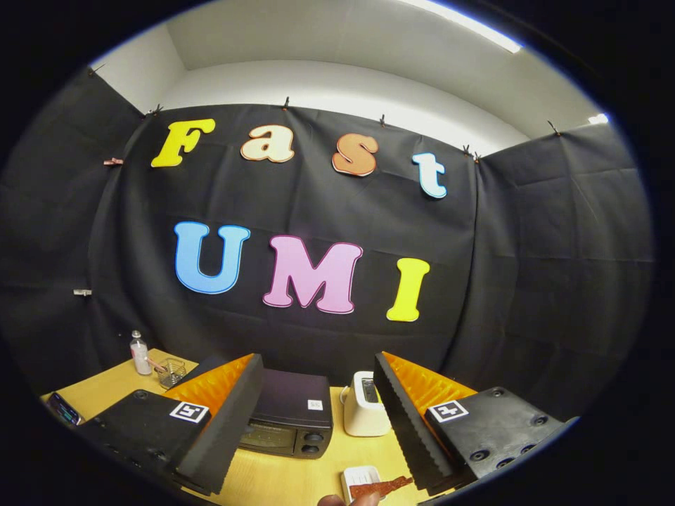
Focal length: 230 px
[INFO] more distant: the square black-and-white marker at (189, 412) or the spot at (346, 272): the spot at (346, 272)
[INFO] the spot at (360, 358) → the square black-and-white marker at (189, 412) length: 92.9 centimeters
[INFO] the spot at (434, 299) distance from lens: 94.3 centimeters
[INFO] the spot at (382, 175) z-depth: 93.8 centimeters
